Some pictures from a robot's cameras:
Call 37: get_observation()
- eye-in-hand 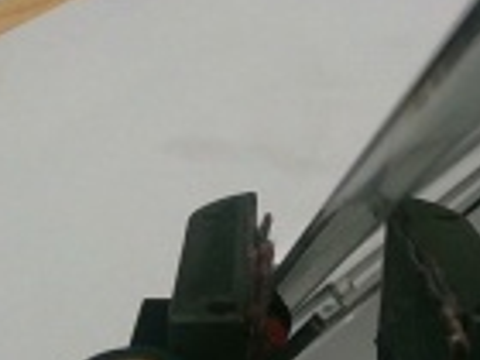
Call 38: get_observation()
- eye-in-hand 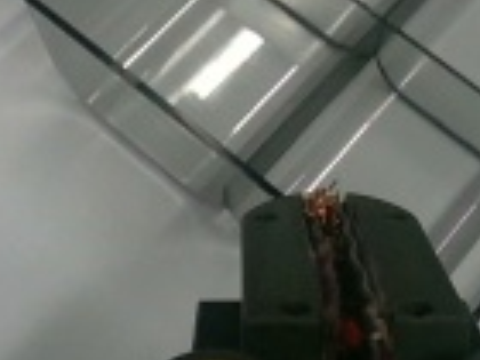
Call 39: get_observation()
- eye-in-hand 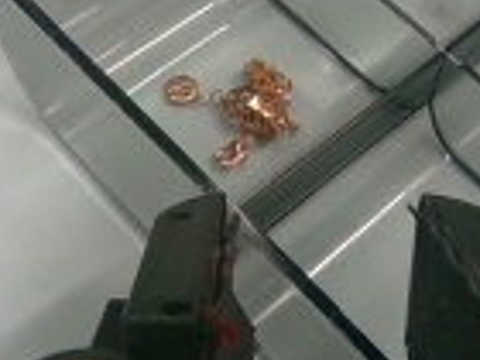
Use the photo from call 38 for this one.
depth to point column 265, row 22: 9 inches
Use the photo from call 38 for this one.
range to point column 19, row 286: 8 inches
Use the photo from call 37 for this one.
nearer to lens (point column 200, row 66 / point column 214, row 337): Point column 214, row 337
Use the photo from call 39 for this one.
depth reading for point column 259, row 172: 6 inches
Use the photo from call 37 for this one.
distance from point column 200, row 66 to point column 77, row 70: 2 inches
